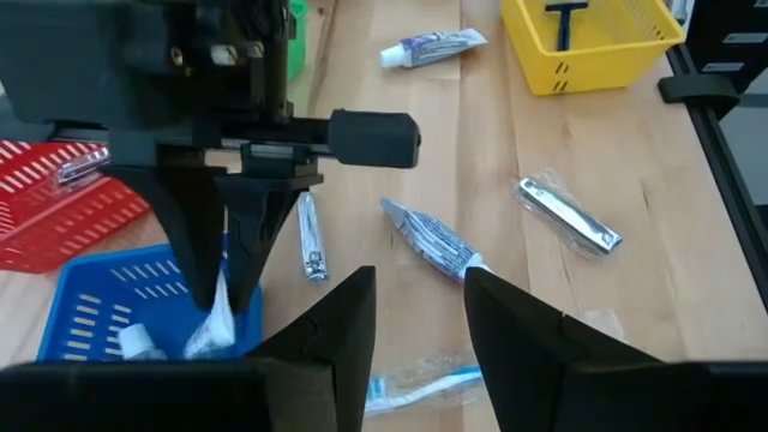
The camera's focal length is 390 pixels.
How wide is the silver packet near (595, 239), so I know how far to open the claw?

The silver packet near (595, 239): about 2.1 centimeters.

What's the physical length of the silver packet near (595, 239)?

Around 8.0 centimeters, longest side.

